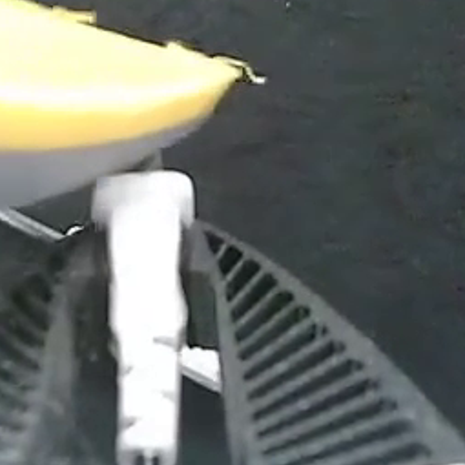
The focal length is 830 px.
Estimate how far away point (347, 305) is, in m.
0.214
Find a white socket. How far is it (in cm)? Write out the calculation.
Position in the image: (143, 332)
Endpoints: (143, 174), (143, 456)
Span in pixels = 456 - 174 = 282 px
True span ≈ 4.0 cm
Distance from the camera = focal length · true span / span in pixels = 830 · 4.0 / 282 = 11.8 cm
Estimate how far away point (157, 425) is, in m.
0.108
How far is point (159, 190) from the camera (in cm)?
12.4
